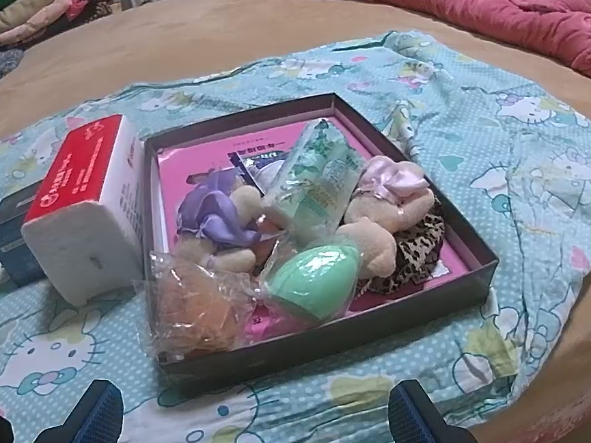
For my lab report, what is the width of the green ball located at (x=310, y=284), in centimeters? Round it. 5 cm
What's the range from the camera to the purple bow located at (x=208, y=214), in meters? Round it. 0.27 m
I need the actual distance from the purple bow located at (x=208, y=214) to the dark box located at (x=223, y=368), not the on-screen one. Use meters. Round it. 0.10 m
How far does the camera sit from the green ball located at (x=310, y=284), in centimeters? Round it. 23 cm
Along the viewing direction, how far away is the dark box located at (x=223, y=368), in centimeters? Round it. 24 cm
